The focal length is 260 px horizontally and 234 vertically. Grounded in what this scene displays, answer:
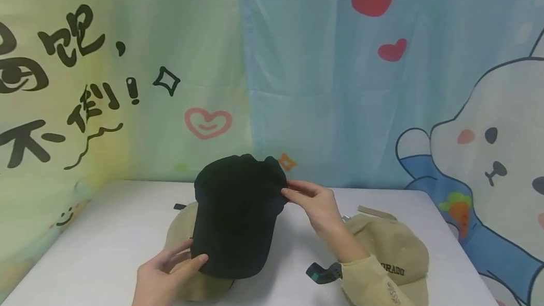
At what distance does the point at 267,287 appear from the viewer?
527 millimetres

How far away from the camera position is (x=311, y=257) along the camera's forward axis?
0.585m

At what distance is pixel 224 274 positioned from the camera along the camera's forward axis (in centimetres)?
45.1

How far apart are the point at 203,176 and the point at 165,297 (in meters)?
0.230

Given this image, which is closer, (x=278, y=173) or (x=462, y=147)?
(x=278, y=173)

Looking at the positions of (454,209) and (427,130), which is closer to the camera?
(427,130)

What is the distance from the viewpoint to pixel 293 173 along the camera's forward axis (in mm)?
748

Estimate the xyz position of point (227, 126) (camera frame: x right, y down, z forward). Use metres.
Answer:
(-0.119, -0.080, 0.694)

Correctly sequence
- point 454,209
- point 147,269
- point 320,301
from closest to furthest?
point 147,269 → point 320,301 → point 454,209

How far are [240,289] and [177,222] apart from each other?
217mm

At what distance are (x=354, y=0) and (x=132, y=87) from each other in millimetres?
511

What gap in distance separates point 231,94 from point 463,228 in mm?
717

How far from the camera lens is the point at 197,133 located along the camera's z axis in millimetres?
691

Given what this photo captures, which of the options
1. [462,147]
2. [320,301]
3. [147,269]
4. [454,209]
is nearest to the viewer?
[147,269]

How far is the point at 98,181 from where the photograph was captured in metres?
0.719

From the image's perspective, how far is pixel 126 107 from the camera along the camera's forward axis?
0.642 meters

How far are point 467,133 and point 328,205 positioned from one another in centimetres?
40.4

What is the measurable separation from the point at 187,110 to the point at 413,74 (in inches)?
21.30

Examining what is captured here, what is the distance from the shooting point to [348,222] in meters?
0.635

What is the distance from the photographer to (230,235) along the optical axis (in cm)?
46.2

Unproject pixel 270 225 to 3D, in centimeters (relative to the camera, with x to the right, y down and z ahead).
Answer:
(-0.4, 15.5, 48.8)

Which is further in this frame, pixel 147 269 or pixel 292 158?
pixel 292 158

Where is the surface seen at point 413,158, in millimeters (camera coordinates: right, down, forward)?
(398, 17, 720)
